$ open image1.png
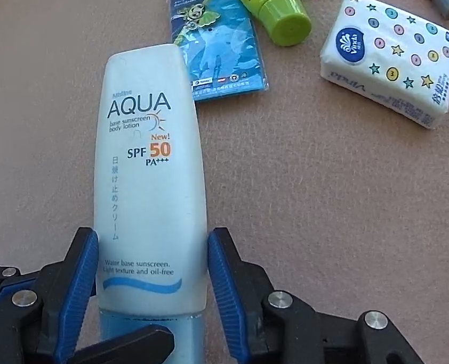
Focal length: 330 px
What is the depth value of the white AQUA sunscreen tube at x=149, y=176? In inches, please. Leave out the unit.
4.2

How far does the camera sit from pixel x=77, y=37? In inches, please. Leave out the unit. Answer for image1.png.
9.4

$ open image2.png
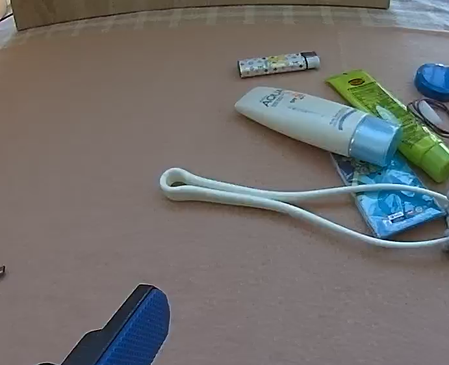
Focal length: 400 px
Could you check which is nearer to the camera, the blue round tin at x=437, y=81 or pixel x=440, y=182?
pixel x=440, y=182

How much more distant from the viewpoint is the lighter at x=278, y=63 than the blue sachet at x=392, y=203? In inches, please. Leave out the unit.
4.3

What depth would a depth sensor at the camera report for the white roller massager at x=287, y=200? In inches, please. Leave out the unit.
11.6

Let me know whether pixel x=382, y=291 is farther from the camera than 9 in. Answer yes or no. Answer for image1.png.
No.

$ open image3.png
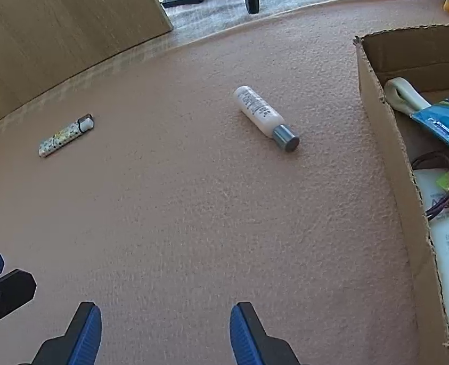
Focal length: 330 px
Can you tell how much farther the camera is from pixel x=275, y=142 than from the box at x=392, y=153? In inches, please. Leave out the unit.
3.0

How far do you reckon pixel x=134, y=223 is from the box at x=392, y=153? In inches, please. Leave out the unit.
8.2

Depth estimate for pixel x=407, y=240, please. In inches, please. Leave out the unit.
7.2

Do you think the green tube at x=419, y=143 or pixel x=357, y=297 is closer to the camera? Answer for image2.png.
pixel x=357, y=297

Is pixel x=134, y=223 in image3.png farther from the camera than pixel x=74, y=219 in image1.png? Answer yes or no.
Yes.

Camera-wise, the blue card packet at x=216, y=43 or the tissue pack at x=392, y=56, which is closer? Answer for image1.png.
tissue pack

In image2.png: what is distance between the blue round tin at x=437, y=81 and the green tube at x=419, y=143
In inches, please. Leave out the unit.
4.0

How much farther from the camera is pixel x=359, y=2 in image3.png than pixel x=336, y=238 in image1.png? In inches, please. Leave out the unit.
6.2

